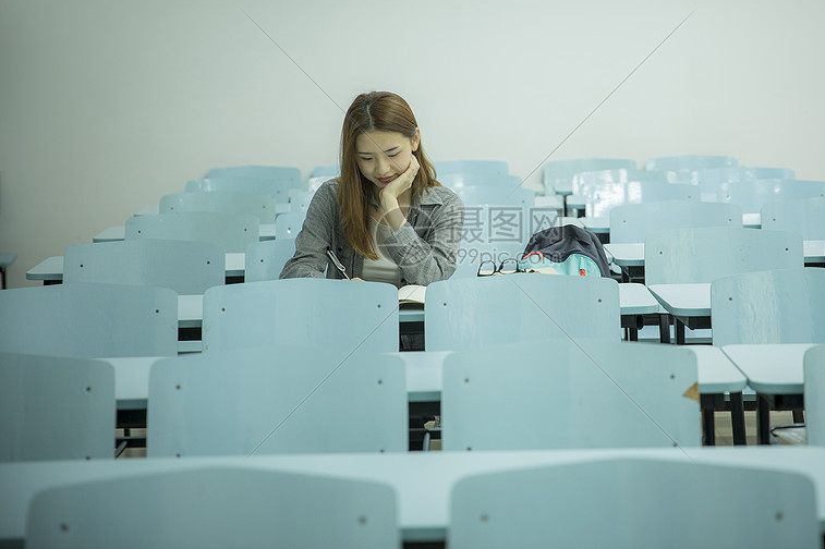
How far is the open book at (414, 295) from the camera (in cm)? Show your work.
Opposite edges: (398, 295), (425, 295)
Actual size ≈ 7.3 cm
Size in the image = 425 − 398 = 27 px
Focal length ≈ 830 px
Depth = focal length × actual size ÷ size in the image = 830 × 7.3 ÷ 27 = 224.4 cm
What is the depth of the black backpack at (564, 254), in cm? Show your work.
Opposite edges: (519, 262), (610, 267)
Actual size ≈ 29.6 cm
Size in the image = √((610 − 519)² + (267 − 262)²) = 91 px
Depth = focal length × actual size ÷ size in the image = 830 × 29.6 ÷ 91 = 270.0 cm
